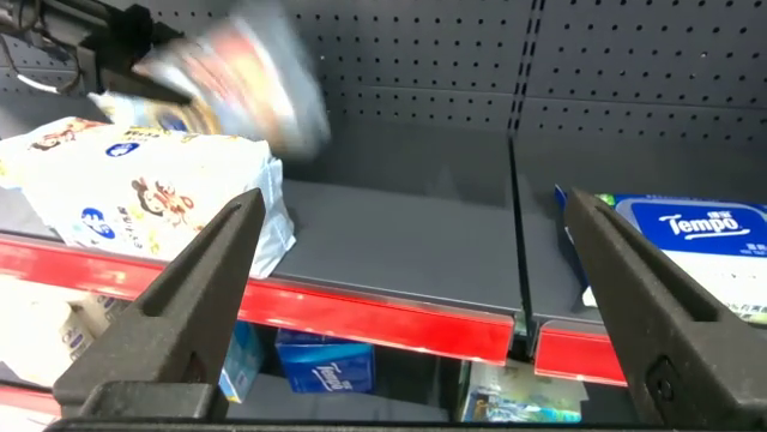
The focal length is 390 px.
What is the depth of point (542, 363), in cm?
30.7
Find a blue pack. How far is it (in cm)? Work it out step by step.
Pixel: (326, 361)
Edges: (281, 360), (373, 360)
Apparent size = 373 - 281 = 92 px
Real size ≈ 13.7 cm
Distance = focal length × real size / apparent size = 390 × 13.7 / 92 = 58.1 cm
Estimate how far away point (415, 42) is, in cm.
47.3
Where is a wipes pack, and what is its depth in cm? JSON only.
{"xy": [126, 186], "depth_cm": 29.1}
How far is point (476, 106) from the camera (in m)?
0.508
